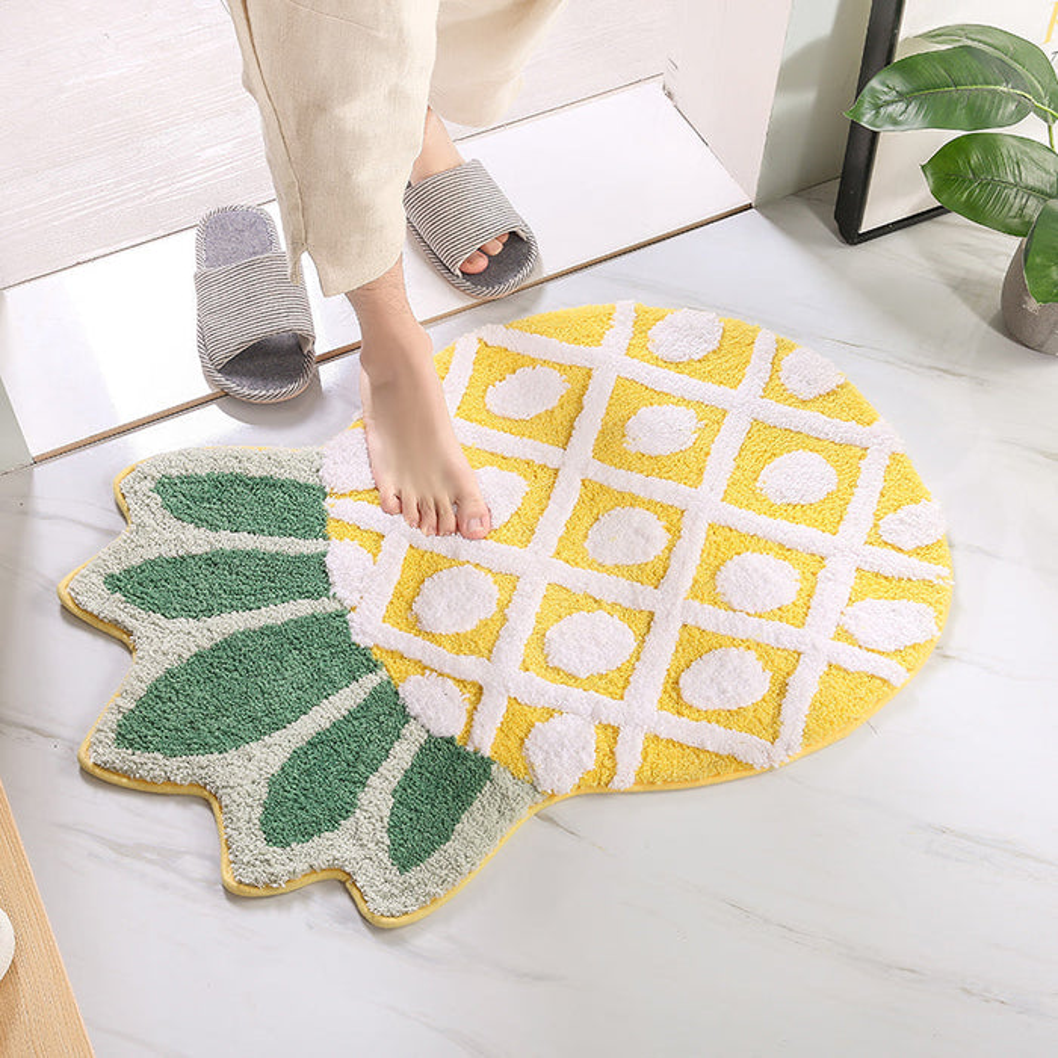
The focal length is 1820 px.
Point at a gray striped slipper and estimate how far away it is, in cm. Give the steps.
Location: (250, 309)
Opposite edges: (227, 206), (272, 402)
Size in pixels = √((272 - 227)² + (402 - 206)²) = 201 px
Real size ≈ 19.4 cm
Depth = focal length × real size / size in pixels = 1820 × 19.4 / 201 = 175.7 cm
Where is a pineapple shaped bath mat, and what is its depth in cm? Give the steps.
Location: (526, 635)
Opposite edges: (91, 732), (925, 490)
Size in pixels = √((925 - 91)² + (732 - 490)²) = 868 px
Real size ≈ 77.1 cm
Depth = focal length × real size / size in pixels = 1820 × 77.1 / 868 = 161.7 cm
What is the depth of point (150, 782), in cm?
153.6
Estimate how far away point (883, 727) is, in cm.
157.6
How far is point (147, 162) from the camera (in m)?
1.93
